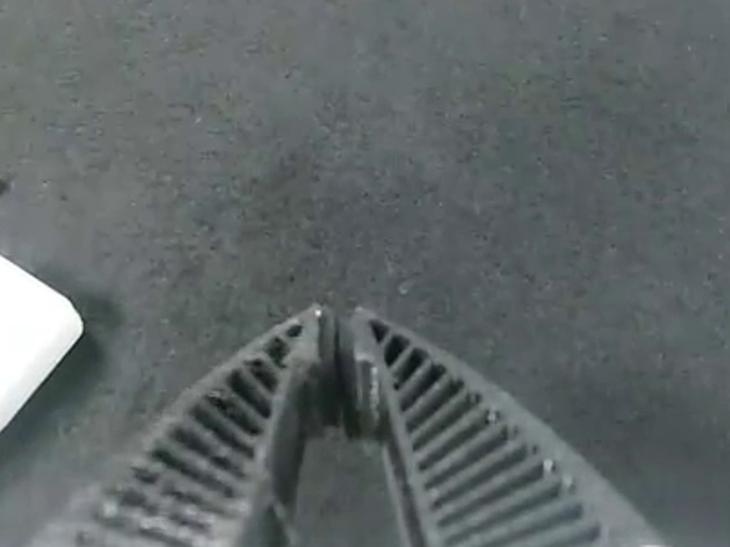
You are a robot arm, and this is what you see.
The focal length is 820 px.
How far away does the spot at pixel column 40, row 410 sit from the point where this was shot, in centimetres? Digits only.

21

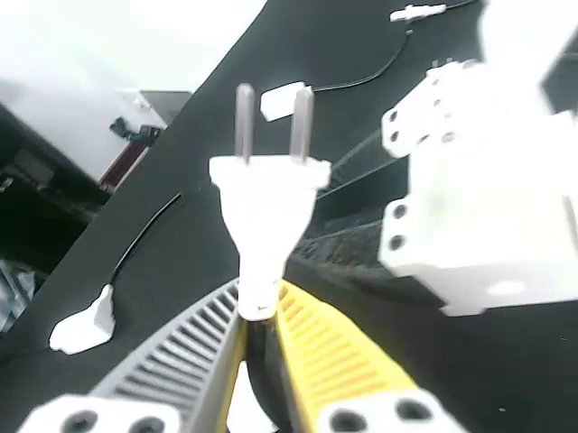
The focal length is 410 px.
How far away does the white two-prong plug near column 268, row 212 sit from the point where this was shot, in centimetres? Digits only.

11

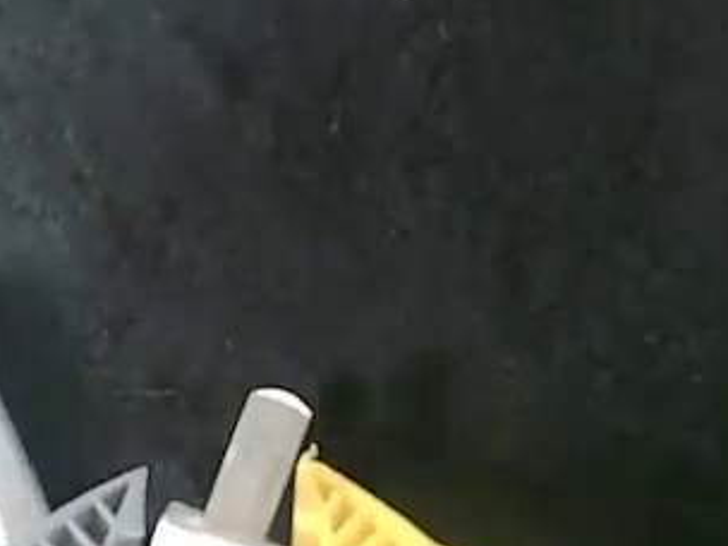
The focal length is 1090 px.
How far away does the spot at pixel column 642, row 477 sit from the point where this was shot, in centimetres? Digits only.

14

